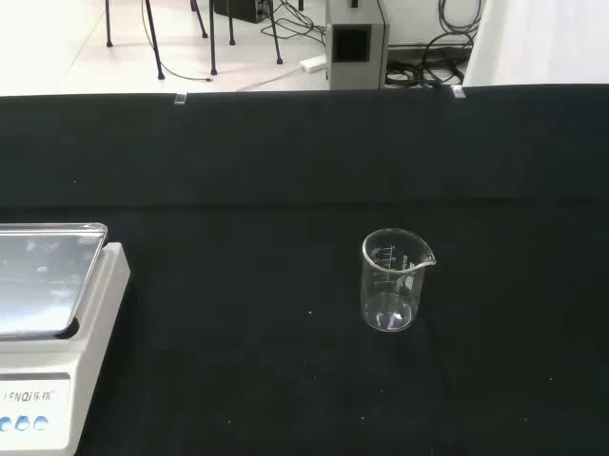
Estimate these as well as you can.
Operator: How far does the spot at pixel (x=584, y=347) lie from the point of view of this shot? Give it in cm.
Robot: 63.0cm.
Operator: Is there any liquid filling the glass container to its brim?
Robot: No, the glass container looks empty.
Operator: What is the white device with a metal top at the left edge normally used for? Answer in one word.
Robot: Weighing
Operator: Depth to the scale at pixel (x=42, y=322), please. Give it in cm.
Robot: 54.8cm.
Operator: From the camera, how far is the spot at pixel (x=540, y=280)? Give it in cm.
Robot: 70.4cm.
Operator: Compare the depth of the spot at pixel (x=70, y=192) and the spot at pixel (x=435, y=364). Which is farther?
Robot: The spot at pixel (x=70, y=192).
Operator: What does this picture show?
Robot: An empty glass beaker stands on a black surface with a white digital scale at the left, and cables and thin black legs are visible on the floor behind.
